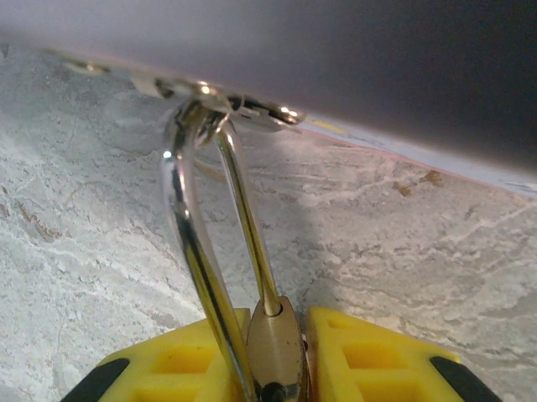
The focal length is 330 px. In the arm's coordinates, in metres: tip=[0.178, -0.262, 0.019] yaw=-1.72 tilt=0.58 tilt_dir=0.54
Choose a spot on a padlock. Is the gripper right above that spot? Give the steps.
Padlock: pixel (274, 356)
Going straight down, the gripper lands at: (277, 325)
Offset right in the image ≈ 0.006 m
Offset up in the image ≈ 0.000 m
Image right, in the arm's axes = (cos(yaw), sin(yaw)) = (cos(-1.72), sin(-1.72)) = (-0.149, -0.989)
Image up, in the arm's axes = (-sin(yaw), cos(yaw)) = (0.989, -0.149)
Move = offset right × image right + offset up × image up = 0.006 × (-0.149, -0.989) + 0.000 × (0.989, -0.149) = (-0.001, -0.006) m
Target = tip + move = (0.178, -0.262) + (-0.001, -0.006) = (0.177, -0.268) m
Length of the move = √((-0.001)² + (-0.006)²) = 0.006 m
Lined up (within 0.02 m)? 0.006 < 0.02, so yes
